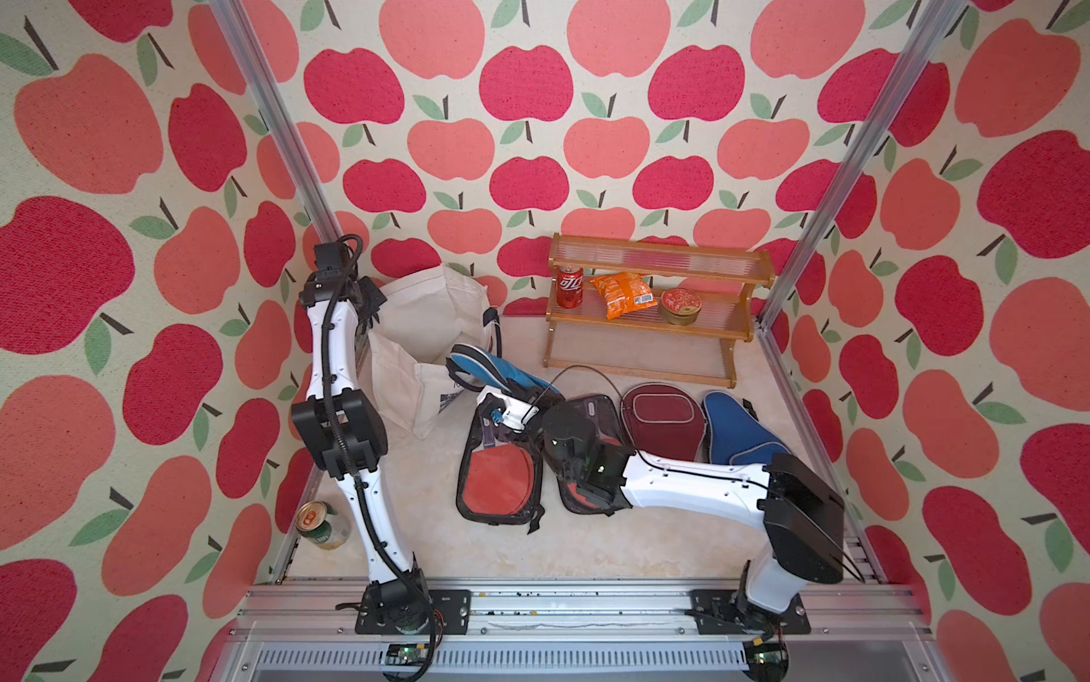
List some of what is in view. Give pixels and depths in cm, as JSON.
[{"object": "red cola can", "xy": [569, 278], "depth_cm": 96.4}, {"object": "orange snack bag", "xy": [622, 294], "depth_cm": 100.5}, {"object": "wooden two-tier shelf", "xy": [634, 286], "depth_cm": 101.4}]
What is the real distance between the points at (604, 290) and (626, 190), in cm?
23.8
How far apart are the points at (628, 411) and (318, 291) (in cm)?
69.3
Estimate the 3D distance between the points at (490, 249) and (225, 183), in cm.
55.8
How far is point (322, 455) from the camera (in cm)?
58.6
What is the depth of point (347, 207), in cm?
99.6
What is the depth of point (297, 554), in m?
0.828
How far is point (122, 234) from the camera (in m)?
0.535
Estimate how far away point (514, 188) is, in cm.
98.2
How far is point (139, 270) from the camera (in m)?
0.560
